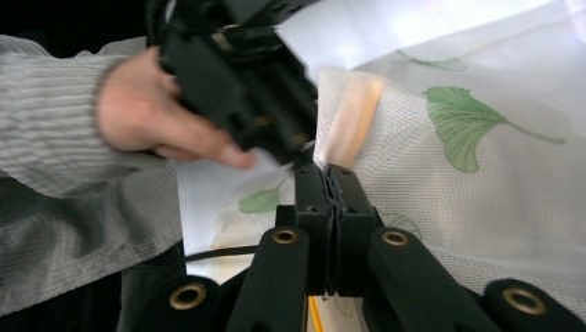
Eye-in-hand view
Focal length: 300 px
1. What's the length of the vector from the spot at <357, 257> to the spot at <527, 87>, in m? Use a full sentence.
The actual distance between the spot at <357, 257> and the spot at <527, 87> is close to 0.233 m.
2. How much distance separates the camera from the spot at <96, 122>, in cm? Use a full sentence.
From the lens, the spot at <96, 122> is about 17.3 cm away.
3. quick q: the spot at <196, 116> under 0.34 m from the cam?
yes
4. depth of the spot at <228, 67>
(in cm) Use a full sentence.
The range from the camera to the spot at <228, 67> is 14.4 cm.
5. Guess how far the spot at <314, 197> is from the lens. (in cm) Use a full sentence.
From the lens, the spot at <314, 197> is about 8.7 cm away.
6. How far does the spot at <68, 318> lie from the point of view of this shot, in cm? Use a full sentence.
The distance from the camera to the spot at <68, 318> is 30.6 cm.
